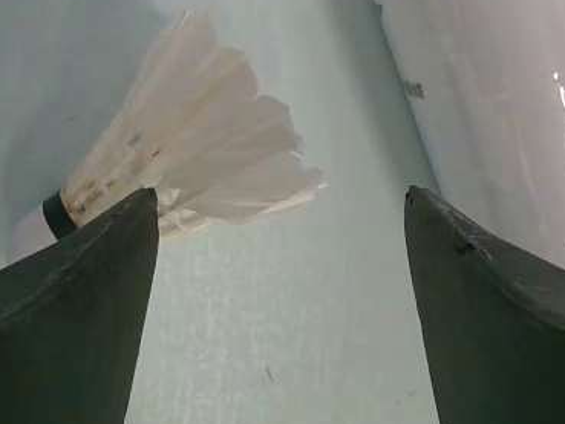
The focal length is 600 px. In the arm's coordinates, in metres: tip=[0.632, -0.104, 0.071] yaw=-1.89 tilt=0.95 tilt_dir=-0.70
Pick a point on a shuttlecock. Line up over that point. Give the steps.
Shuttlecock: pixel (195, 135)
Where the gripper would land: (225, 187)
Error right in the picture ≈ -0.008 m
Error up in the picture ≈ 0.016 m
Picture right, in the arm's axes = (cos(yaw), sin(yaw)) = (cos(-1.89), sin(-1.89)) = (-0.314, -0.949)
Picture up, in the arm's axes = (-sin(yaw), cos(yaw)) = (0.949, -0.314)
Move = error right × picture right + error up × picture up = -0.008 × (-0.314, -0.949) + 0.016 × (0.949, -0.314) = (0.018, 0.003) m
New position = tip + move = (0.632, -0.104) + (0.018, 0.003) = (0.650, -0.101) m
Length of the move = √(0.018² + 0.003²) = 0.018 m
Lined up before the move (within 0.02 m)? 0.018 < 0.02, so yes
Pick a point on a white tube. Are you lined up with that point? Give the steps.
White tube: pixel (487, 23)
Where the gripper would land: (225, 187)
Error right in the picture ≈ 0.069 m
Error up in the picture ≈ 0.049 m
Picture right, in the arm's axes = (cos(yaw), sin(yaw)) = (cos(-1.89), sin(-1.89)) = (-0.314, -0.949)
Picture up, in the arm's axes = (-sin(yaw), cos(yaw)) = (0.949, -0.314)
Move = error right × picture right + error up × picture up = 0.069 × (-0.314, -0.949) + 0.049 × (0.949, -0.314) = (0.025, -0.081) m
New position = tip + move = (0.632, -0.104) + (0.025, -0.081) = (0.657, -0.185) m
Length of the move = √(0.025² + (-0.081)²) = 0.085 m
Lined up (within 0.02 m)? 0.085 ≥ 0.02, so no
